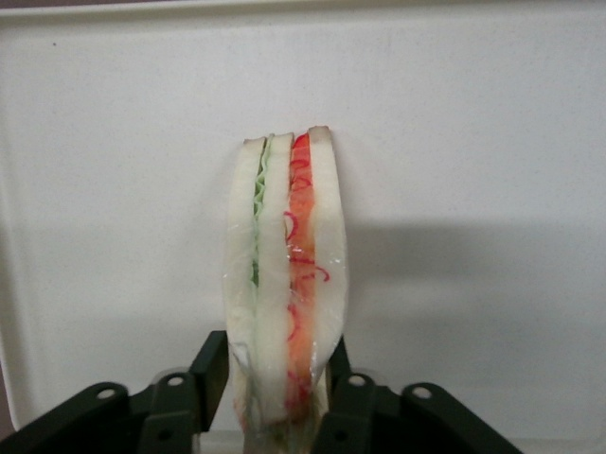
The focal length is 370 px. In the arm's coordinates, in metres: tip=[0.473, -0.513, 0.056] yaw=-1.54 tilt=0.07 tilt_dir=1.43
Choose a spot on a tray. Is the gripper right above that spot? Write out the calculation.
Tray: at (464, 109)
Where the gripper would land: (278, 349)
Gap right in the picture ≈ 0.094 m
Gap up in the picture ≈ 0.110 m
Picture right, in the arm's axes = (cos(yaw), sin(yaw)) = (cos(-1.54), sin(-1.54)) = (0.031, -1.000)
Picture up, in the arm's axes = (-sin(yaw), cos(yaw)) = (1.000, 0.031)
Move = gap right × picture right + gap up × picture up = 0.094 × (0.031, -1.000) + 0.110 × (1.000, 0.031) = (0.113, -0.091) m
Goal = tip + move = (0.473, -0.513) + (0.113, -0.091) = (0.586, -0.604) m
Length of the move = √(0.113² + (-0.091)²) = 0.145 m
Lined up (within 0.02 m)? 0.145 ≥ 0.02, so no
